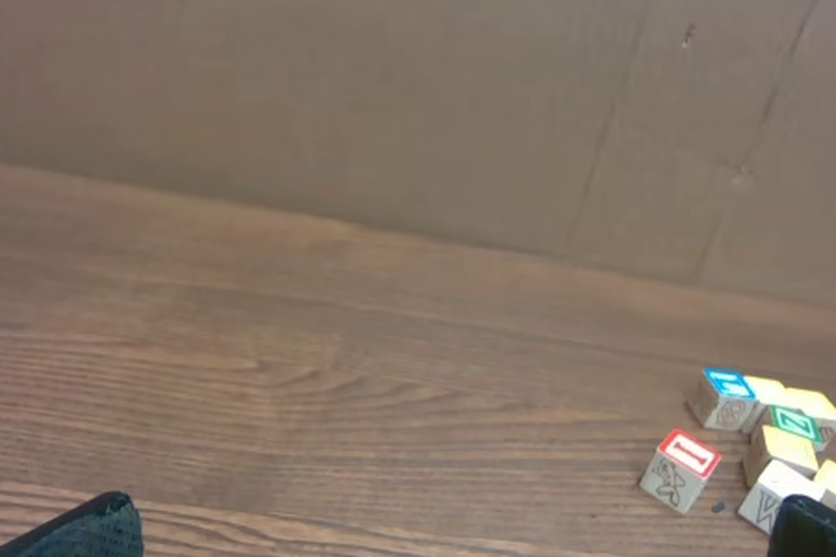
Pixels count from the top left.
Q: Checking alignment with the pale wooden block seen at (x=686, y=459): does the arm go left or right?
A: right
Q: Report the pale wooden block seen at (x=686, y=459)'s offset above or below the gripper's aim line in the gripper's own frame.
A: down: 152 mm
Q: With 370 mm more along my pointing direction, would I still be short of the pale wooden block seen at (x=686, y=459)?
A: nope
